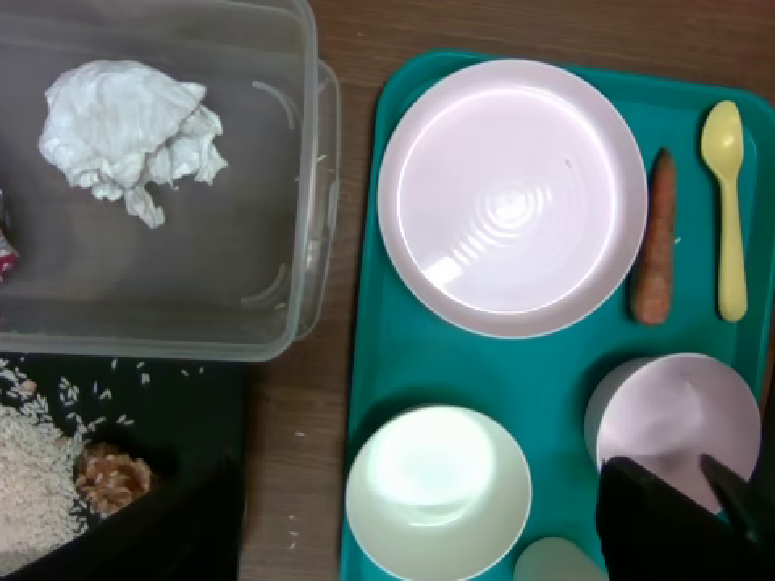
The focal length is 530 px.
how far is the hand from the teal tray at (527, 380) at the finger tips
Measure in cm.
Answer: 30.1
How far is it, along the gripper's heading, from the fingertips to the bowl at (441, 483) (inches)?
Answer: 8.1
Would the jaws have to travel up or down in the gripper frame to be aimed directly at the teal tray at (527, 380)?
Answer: down
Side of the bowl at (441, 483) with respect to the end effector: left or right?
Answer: right
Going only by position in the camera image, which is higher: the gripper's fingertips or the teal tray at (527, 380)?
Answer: the teal tray at (527, 380)
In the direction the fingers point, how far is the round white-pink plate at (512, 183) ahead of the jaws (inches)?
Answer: 11.5
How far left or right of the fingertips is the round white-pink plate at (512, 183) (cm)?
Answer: 6.3 right
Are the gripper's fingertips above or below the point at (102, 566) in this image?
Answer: above
